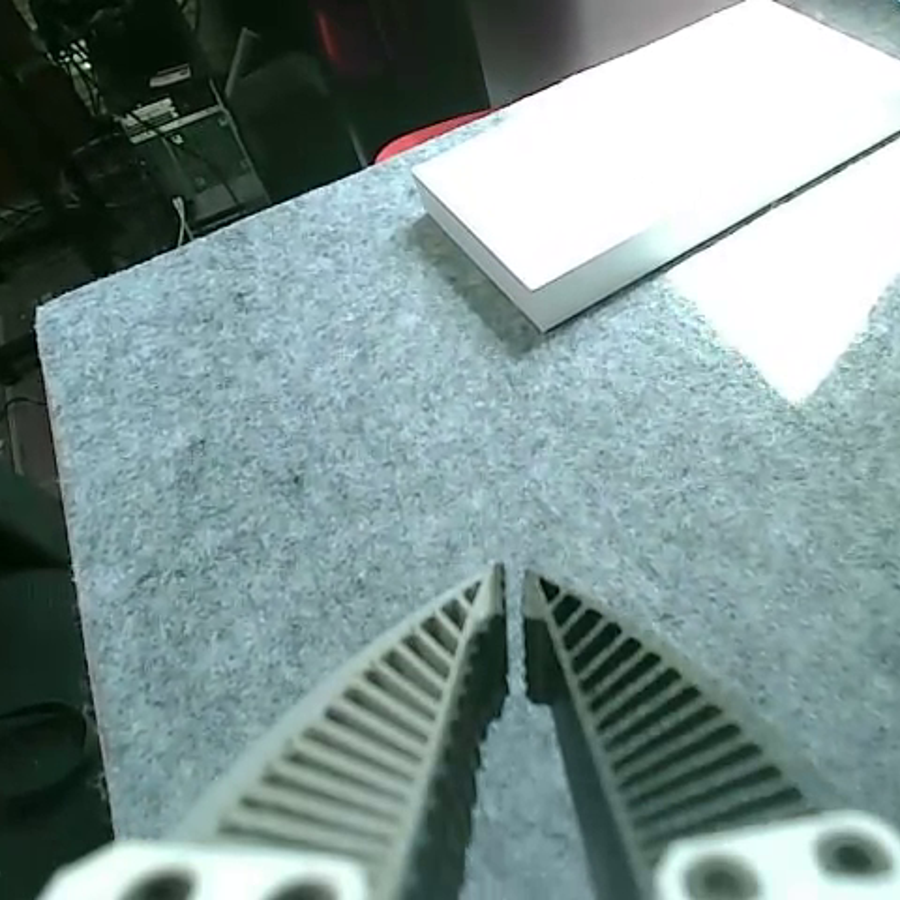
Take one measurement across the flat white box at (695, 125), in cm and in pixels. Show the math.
Real size ≈ 19.0 cm
Opposite edges: (465, 254), (850, 39)
Apparent size = √((850 - 465)² + (254 - 39)²) = 441 px
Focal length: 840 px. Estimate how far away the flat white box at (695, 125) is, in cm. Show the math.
Distance = focal length × real size / apparent size = 840 × 19.0 / 441 = 36.2 cm
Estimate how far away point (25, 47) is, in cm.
141.4
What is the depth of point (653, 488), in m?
0.27
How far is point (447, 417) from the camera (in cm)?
29.8
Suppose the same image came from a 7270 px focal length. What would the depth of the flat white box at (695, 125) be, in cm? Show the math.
Distance = focal length × real size / apparent size = 7270 × 19.0 / 441 = 313.2 cm
